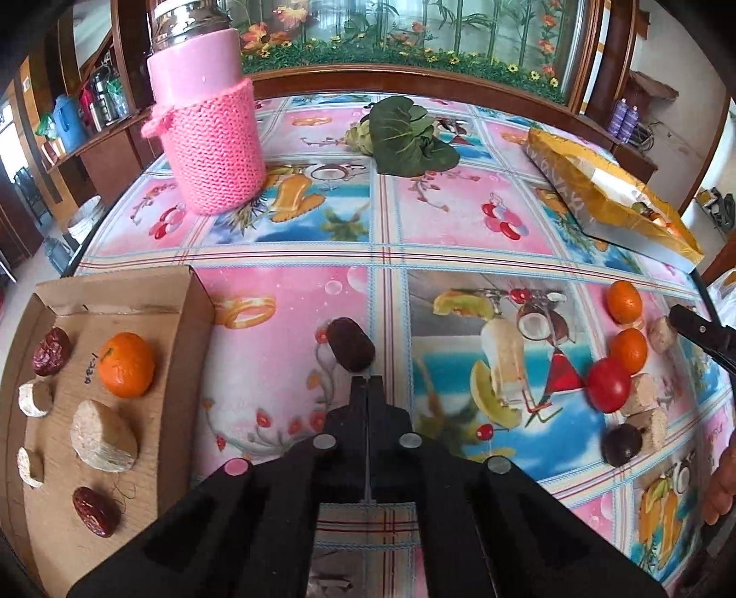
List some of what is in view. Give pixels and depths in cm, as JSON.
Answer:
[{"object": "dark brown date", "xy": [351, 345], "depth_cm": 13.3}]

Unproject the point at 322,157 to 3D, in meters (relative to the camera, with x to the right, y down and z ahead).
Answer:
(-0.044, -0.154, 0.254)

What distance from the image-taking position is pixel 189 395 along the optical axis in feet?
0.363

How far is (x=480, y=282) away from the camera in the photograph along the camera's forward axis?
0.549 feet

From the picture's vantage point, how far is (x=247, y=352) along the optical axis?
139mm

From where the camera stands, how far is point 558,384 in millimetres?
130

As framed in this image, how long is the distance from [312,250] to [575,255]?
0.700 ft

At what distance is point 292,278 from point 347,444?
0.111m

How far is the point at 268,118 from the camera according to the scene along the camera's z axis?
1.055ft

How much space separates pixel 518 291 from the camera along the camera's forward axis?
164 mm

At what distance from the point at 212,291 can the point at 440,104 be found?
411 mm

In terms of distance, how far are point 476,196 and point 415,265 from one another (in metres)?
0.110

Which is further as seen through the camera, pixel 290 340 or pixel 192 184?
pixel 192 184

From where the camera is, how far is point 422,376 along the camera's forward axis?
0.441 feet

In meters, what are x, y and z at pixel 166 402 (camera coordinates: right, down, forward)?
(-0.080, 0.037, 0.088)

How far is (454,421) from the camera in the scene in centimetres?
12.2

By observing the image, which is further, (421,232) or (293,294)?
(421,232)

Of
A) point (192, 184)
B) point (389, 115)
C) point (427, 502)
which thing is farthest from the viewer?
point (389, 115)
